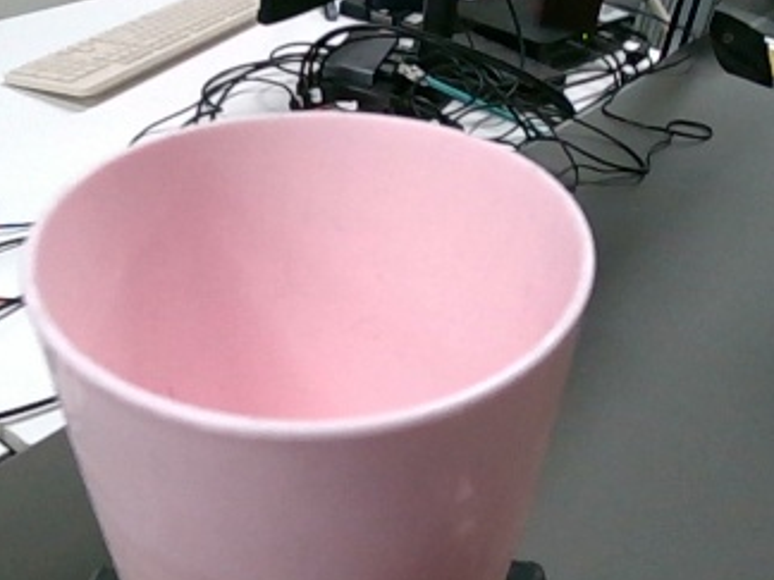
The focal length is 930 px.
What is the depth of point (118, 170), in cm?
13.3
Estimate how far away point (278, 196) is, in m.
0.151
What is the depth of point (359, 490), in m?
0.097
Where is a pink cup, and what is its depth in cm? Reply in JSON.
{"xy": [306, 318], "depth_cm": 16.2}
